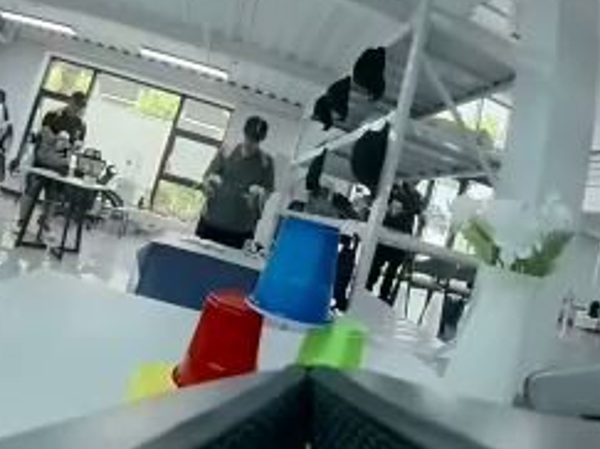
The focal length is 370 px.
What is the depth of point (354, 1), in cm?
269.9
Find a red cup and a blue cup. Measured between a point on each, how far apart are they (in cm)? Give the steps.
Red cup: pixel (225, 349), depth ≈ 26.7 cm
Blue cup: pixel (295, 282), depth ≈ 26.9 cm
Difference in the image plane ≈ 7.5 cm
Depth difference = 26.9 - 26.7 = 0.2 cm
Total distance = sqrt(difference in the image plane^2 + depth difference^2) = sqrt(7.5^2 + 0.2^2) = 7.5 cm
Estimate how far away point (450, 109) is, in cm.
133.7
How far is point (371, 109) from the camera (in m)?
2.26
